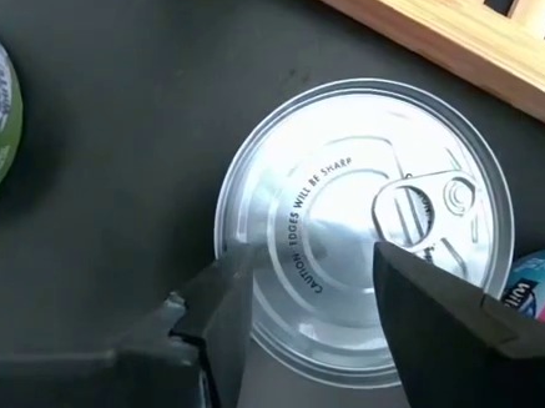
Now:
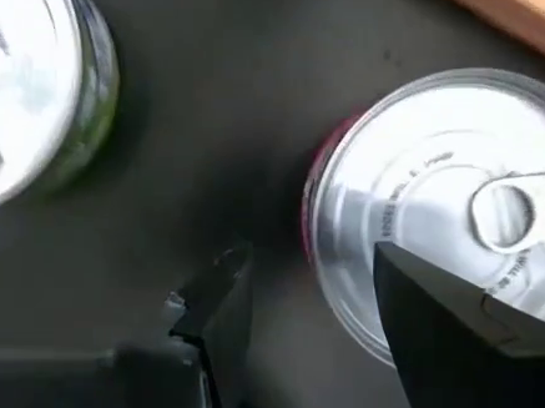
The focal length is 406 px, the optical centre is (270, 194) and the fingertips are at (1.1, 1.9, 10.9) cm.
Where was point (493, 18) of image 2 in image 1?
[387, 33]
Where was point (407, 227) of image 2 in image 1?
[313, 234]
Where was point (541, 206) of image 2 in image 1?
[439, 204]
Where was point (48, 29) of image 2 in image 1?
out of view
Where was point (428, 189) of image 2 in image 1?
[330, 194]
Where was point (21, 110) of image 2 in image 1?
out of view
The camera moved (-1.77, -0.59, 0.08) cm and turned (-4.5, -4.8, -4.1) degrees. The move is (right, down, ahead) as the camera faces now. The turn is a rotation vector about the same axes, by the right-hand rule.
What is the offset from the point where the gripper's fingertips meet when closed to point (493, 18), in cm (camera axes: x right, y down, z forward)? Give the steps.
In image 1: (387, 33)
Lens distortion: small
Corrected for the turn = (387, 33) rotated by (4.5, 4.8, 4.1) degrees = (443, 0)
Disparity in x = 443 - 493 = -50 px
Pixels from centre = 443 - 270 = 173 px
Depth = (focal length × move right - pixels from centre × move ahead) / disparity = (406 × (-1.77) - 173 × 0.08) / (-50) = (-718.62 - 13.84) / (-50) = -732.46 / (-50) = 14.6 cm
Right of the camera ≈ 8.1 cm
Down from the camera ≈ -6.5 cm
From the fingertips = (right, down, depth) - fingertips = (8.1, -6.5, 14.6) - (1.1, 1.9, 10.9) = (7.0, -8.4, 3.7) cm
Would the fingertips close on that exact spot? no
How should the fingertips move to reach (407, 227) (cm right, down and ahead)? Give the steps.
In image 1: (313, 234)
Lens distortion: small
Corrected for the turn = (313, 234) rotated by (4.5, 4.8, 4.1) degrees = (346, 206)
Disparity in x = 346 - 407 = -61 px
Pixels from centre = 346 - 270 = 76 px
Depth = (focal length × move right - pixels from centre × move ahead) / disparity = (406 × (-1.77) - 76 × 0.08) / (-61) = (-718.62 - 6.08) / (-61) = -724.7 / (-61) = 11.9 cm
Right of the camera = (x - centre x) × depth / focal length = (407 - 270) × 11.9 / 406 = 4.0 cm
Down from the camera = (y - centre y) × depth / focal length = (227 - 194) × 11.9 / 406 = 1.0 cm
From the fingertips = (right, down, depth) - fingertips = (4.0, 1.0, 11.9) - (1.1, 1.9, 10.9) = (2.9, -0.9, 1.0) cm
Would the fingertips close on that exact spot? maybe
